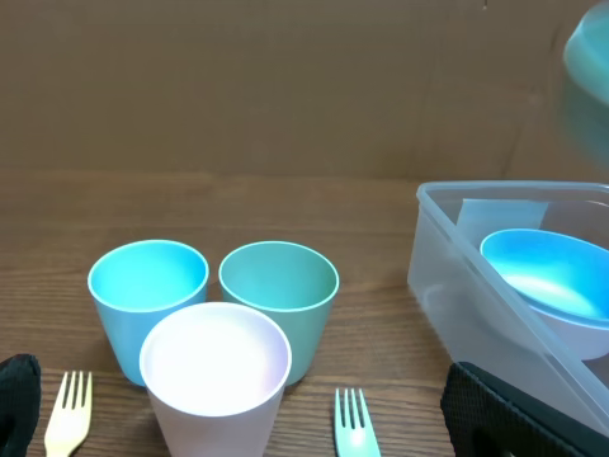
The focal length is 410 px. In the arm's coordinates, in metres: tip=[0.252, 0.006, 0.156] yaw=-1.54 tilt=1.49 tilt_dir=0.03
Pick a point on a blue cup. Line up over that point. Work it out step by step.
Blue cup: at (149, 277)
Going straight down, the gripper lands: below the picture
Error right in the picture ≈ -0.067 m
Error up in the picture ≈ 0.177 m
Picture right, in the arm's axes = (cos(yaw), sin(yaw)) = (cos(-1.54), sin(-1.54)) = (0.031, -1.000)
Picture up, in the arm's axes = (-sin(yaw), cos(yaw)) = (1.000, 0.031)
Move = error right × picture right + error up × picture up = -0.067 × (0.031, -1.000) + 0.177 × (1.000, 0.031) = (0.175, 0.072) m
New position = tip + move = (0.252, 0.006) + (0.175, 0.072) = (0.427, 0.078) m
Length of the move = √(0.175² + 0.072²) = 0.189 m
Already lined up (within 0.02 m)? 0.189 ≥ 0.02, so no
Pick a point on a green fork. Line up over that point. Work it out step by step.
Green fork: at (354, 437)
Going straight down, the gripper lands: below the picture
Error right in the picture ≈ 0.075 m
Error up in the picture ≈ 0.091 m
Picture right, in the arm's axes = (cos(yaw), sin(yaw)) = (cos(-1.54), sin(-1.54)) = (0.031, -1.000)
Picture up, in the arm's axes = (-sin(yaw), cos(yaw)) = (1.000, 0.031)
Move = error right × picture right + error up × picture up = 0.075 × (0.031, -1.000) + 0.091 × (1.000, 0.031) = (0.093, -0.072) m
New position = tip + move = (0.252, 0.006) + (0.093, -0.072) = (0.345, -0.066) m
Length of the move = √(0.093² + (-0.072)²) = 0.118 m
Already lined up (within 0.02 m)? 0.118 ≥ 0.02, so no
